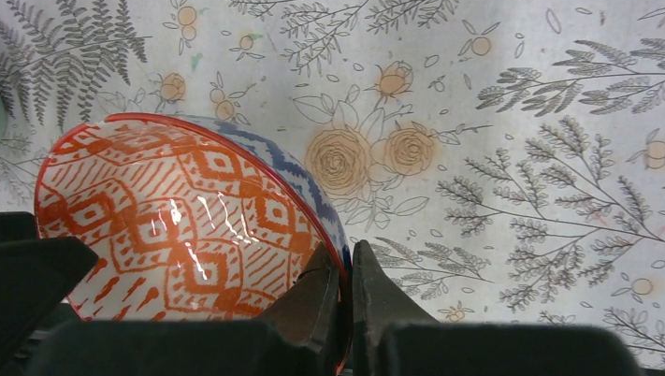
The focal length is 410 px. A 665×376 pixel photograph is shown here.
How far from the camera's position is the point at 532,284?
8.37 inches

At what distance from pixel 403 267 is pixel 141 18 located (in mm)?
223

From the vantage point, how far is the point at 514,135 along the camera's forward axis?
0.674 ft

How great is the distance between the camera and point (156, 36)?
0.846 feet

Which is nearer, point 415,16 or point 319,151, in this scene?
point 415,16

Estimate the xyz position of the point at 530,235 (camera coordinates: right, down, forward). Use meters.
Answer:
(0.105, 0.025, 0.210)

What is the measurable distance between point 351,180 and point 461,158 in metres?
0.06

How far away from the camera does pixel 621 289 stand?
0.656 feet

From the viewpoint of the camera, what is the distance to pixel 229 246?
0.18 meters

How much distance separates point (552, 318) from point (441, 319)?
5.9 centimetres

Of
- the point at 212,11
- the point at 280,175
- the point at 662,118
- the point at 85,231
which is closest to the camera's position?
the point at 280,175

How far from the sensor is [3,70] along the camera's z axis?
0.974 feet

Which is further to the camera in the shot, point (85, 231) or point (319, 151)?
point (319, 151)

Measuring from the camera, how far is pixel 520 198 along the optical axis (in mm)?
209

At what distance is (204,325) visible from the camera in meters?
0.03

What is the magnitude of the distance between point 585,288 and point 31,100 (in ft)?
1.23

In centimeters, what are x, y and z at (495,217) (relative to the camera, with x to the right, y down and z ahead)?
(8.8, 1.6, 21.4)

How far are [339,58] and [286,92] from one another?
37 millimetres

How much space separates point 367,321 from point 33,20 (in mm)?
325

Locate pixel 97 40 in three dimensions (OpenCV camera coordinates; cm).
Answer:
(-15.3, -9.6, 27.1)

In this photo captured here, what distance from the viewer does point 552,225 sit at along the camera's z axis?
206mm

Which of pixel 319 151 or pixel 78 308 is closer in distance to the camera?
pixel 78 308

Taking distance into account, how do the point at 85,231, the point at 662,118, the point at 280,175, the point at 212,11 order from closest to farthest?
the point at 280,175
the point at 85,231
the point at 662,118
the point at 212,11
